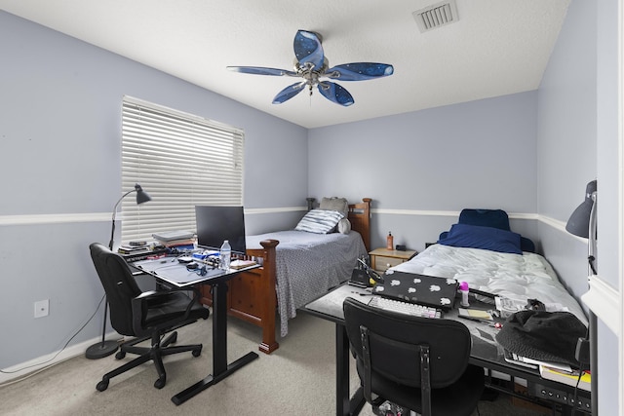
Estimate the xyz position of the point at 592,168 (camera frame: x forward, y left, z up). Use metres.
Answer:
(1.38, -1.44, 0.21)

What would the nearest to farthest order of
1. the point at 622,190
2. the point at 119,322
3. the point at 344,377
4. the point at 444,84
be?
the point at 622,190
the point at 344,377
the point at 119,322
the point at 444,84

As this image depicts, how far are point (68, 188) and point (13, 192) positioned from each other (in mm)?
300

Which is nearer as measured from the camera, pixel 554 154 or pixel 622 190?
pixel 622 190

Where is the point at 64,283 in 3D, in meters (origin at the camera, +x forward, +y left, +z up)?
(2.12, 1.95, -0.59)

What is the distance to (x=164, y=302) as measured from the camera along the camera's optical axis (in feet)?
6.80

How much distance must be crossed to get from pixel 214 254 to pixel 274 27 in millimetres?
1850

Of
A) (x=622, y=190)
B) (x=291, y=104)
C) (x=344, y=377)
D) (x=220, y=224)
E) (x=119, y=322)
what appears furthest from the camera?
(x=291, y=104)

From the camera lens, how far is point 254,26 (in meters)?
1.99

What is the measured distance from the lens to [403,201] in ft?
12.9

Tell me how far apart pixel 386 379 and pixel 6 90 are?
2.98 m

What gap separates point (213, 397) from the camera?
1723mm

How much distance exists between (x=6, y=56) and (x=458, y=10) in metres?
3.12

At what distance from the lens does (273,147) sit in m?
4.07

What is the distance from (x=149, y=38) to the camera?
2143 mm

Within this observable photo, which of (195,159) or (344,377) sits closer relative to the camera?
(344,377)

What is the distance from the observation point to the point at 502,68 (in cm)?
261

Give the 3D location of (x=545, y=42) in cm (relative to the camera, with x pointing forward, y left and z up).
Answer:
(216, -187, 133)

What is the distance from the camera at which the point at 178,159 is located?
2.94m

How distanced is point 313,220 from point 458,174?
6.82 ft

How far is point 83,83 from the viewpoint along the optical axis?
221 centimetres

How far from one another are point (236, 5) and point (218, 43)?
0.48 m

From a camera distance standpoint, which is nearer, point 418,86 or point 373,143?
point 418,86
